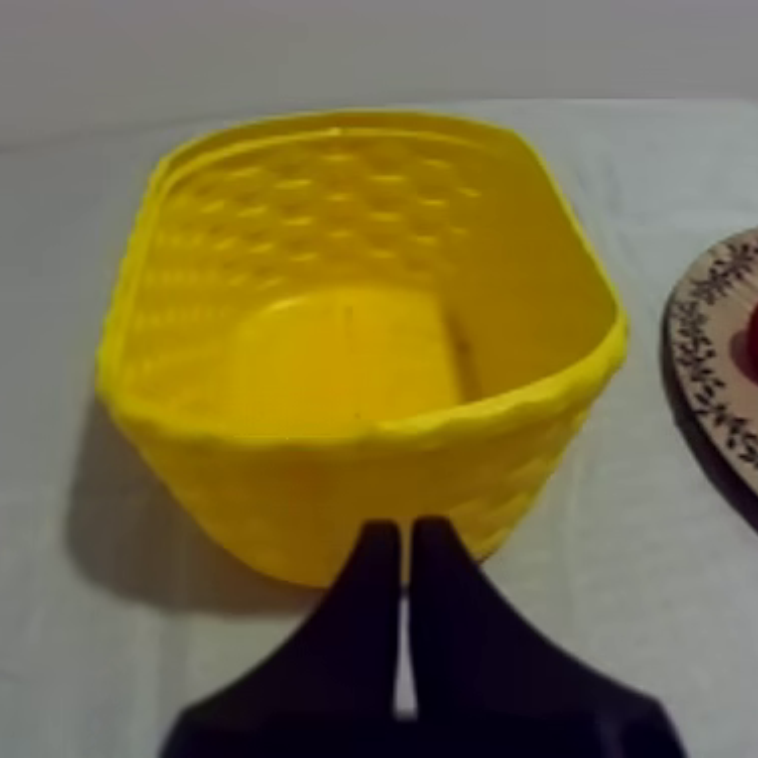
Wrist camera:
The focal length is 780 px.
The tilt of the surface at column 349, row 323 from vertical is 88 degrees.
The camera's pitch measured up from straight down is 46 degrees.
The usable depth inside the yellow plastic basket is 4 inches.
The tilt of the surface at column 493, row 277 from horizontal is 75 degrees.
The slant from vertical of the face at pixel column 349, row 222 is 8 degrees.
